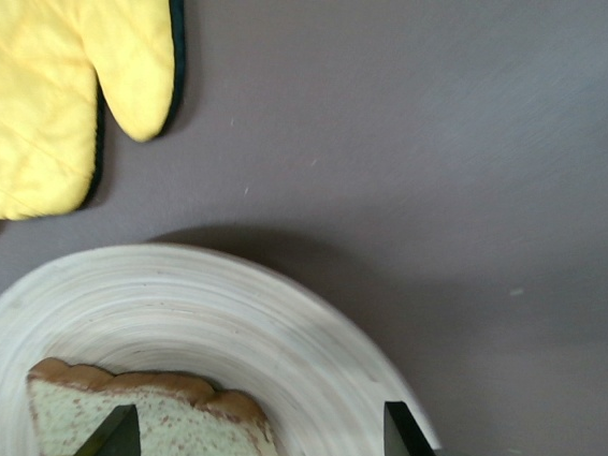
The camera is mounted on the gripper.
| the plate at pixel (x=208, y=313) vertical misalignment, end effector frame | up 28mm |
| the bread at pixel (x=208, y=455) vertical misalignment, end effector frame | down 47mm |
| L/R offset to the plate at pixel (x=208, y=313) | left 28mm |
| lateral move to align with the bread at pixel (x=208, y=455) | left 30mm |
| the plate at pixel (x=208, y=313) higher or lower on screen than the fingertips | higher |
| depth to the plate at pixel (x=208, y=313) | 204mm |
